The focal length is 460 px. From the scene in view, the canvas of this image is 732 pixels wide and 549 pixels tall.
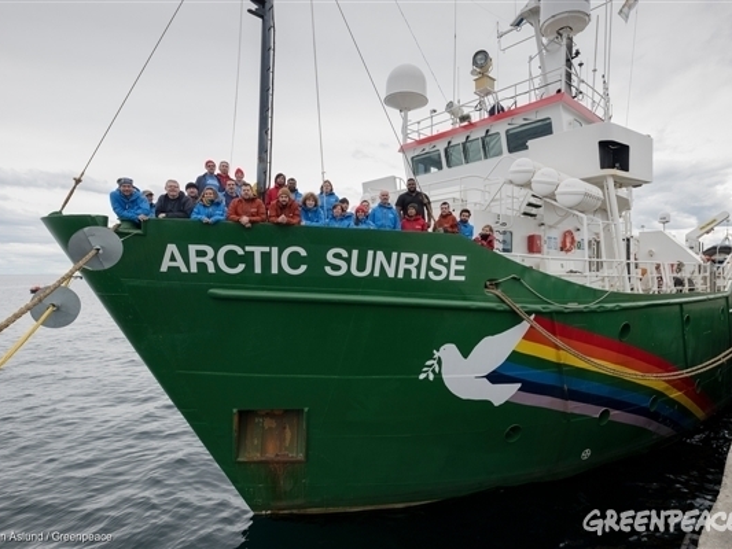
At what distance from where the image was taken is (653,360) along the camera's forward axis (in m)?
6.51

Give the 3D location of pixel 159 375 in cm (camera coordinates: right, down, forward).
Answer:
(-194, 95, 426)

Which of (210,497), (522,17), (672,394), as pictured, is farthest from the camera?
(522,17)

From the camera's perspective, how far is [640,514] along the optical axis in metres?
5.57

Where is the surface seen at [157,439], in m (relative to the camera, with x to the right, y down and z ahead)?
(-3.87, 3.07, 8.38)

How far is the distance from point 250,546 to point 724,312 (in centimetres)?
944

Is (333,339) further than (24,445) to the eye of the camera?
No

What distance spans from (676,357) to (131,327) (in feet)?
24.4

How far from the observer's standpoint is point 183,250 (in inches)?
154

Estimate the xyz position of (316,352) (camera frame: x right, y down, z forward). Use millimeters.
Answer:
(-475, 740, 4359)

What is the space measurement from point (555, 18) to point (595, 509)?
9.90m

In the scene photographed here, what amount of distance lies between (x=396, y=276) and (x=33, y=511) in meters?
5.48

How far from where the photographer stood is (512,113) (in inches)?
361

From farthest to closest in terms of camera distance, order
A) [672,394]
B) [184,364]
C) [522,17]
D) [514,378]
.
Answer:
[522,17] > [672,394] > [514,378] > [184,364]

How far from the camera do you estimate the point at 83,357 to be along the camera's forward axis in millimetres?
18004

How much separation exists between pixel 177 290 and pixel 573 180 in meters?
5.79

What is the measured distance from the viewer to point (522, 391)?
509cm

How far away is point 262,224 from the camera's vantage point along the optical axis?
3987mm

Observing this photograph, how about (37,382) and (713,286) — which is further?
(37,382)

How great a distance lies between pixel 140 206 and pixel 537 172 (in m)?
5.65

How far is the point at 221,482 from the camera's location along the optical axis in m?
6.47

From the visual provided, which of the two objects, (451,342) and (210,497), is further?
(210,497)

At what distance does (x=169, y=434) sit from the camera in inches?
343
